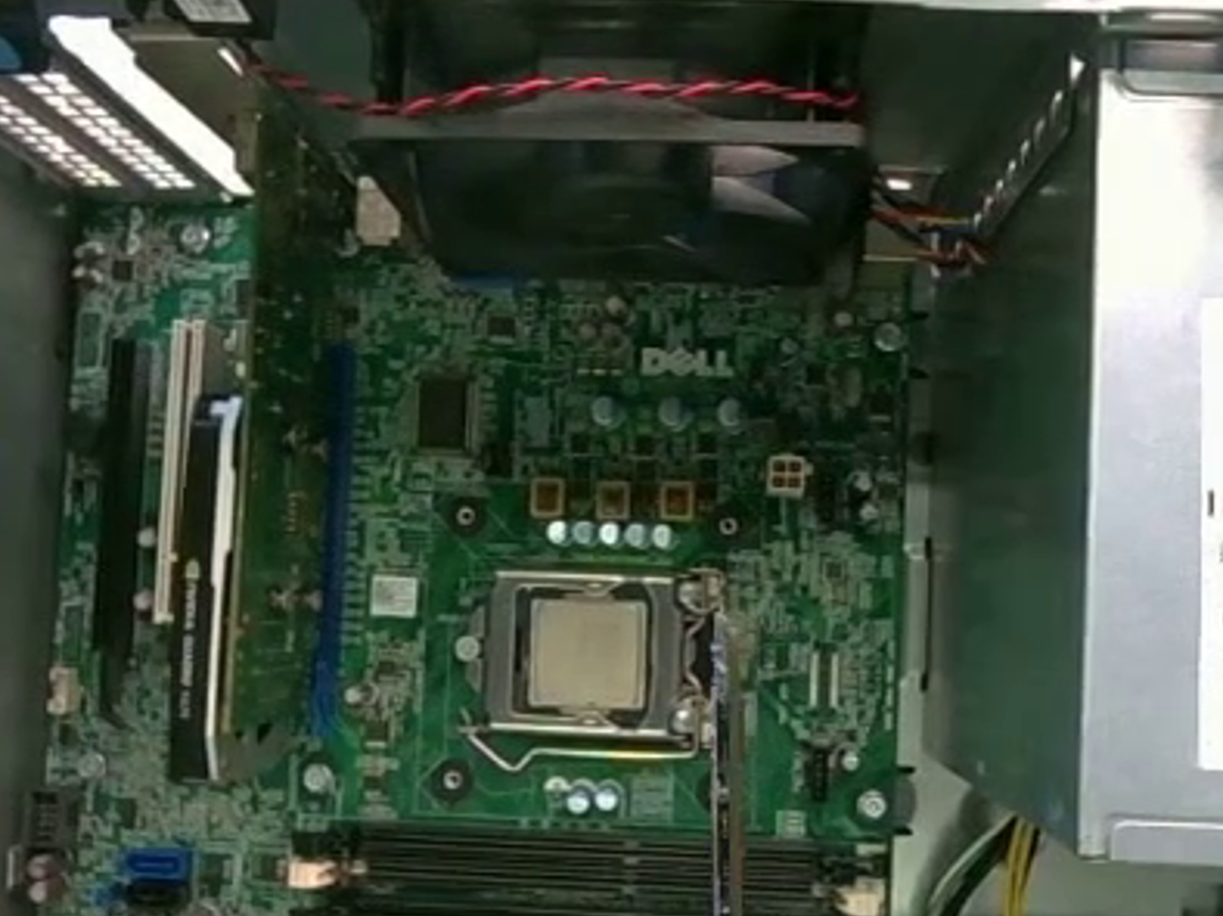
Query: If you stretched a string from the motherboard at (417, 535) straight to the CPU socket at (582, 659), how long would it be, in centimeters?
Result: approximately 5.9 centimeters
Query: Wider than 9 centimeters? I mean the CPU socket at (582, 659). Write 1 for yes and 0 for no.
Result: 0
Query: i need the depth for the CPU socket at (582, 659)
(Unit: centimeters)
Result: approximately 34.3 centimeters
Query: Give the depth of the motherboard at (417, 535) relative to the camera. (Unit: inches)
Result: approximately 13.9 inches
